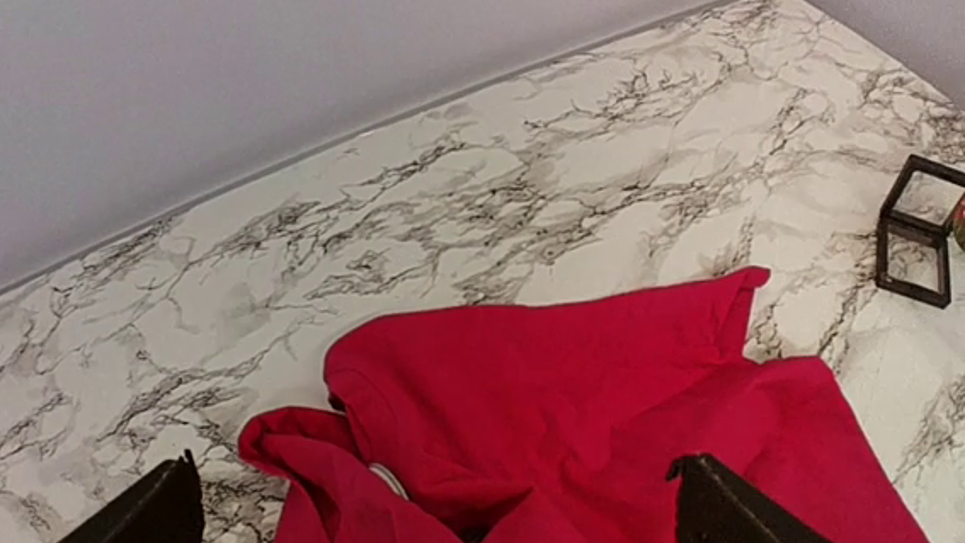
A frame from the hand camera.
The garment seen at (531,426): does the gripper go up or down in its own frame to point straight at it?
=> down
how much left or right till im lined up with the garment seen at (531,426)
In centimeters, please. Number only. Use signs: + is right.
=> +6.0
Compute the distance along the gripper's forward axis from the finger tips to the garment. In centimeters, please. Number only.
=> 17.9
